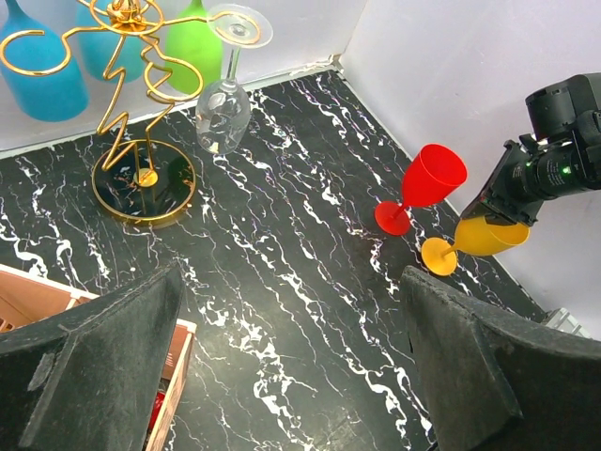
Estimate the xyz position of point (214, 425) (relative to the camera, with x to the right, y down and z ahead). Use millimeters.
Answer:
(-101, 252, 467)

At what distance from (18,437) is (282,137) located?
700 mm

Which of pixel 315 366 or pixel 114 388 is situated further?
pixel 315 366

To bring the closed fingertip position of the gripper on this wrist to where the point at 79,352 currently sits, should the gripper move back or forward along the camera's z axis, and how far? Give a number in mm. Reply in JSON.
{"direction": "back", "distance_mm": 71}

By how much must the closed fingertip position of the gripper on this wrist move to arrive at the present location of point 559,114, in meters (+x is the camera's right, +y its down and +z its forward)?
(0.285, -0.140, 0.239)

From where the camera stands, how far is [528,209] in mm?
482

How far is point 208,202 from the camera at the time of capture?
61.7 cm

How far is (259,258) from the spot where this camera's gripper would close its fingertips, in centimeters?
44.9

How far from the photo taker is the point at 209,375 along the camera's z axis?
19.40 inches

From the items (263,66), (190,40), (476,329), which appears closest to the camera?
(476,329)

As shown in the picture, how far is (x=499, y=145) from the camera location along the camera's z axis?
67.4 centimetres

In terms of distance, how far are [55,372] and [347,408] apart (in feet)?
1.705

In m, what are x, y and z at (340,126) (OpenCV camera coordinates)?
(0.101, -0.218, 0.793)

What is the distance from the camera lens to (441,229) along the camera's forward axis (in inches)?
28.80

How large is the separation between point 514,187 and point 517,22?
300 millimetres

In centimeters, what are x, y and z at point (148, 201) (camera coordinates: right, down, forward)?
(-22.4, -4.1, 56.7)

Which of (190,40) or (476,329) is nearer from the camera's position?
(476,329)

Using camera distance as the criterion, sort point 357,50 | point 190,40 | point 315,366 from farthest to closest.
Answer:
point 357,50 → point 315,366 → point 190,40

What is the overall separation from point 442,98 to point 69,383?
2.597ft

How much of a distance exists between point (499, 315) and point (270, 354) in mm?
472

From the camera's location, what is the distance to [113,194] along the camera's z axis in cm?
55.7

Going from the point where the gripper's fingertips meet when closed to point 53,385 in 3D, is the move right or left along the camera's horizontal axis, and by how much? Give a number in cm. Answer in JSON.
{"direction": "left", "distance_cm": 4.5}

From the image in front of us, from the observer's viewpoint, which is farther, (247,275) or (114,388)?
(247,275)

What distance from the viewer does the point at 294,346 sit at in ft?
1.780

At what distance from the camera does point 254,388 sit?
1.642ft

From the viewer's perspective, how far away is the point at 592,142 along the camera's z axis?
36.5cm

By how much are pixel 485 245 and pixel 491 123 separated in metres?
0.262
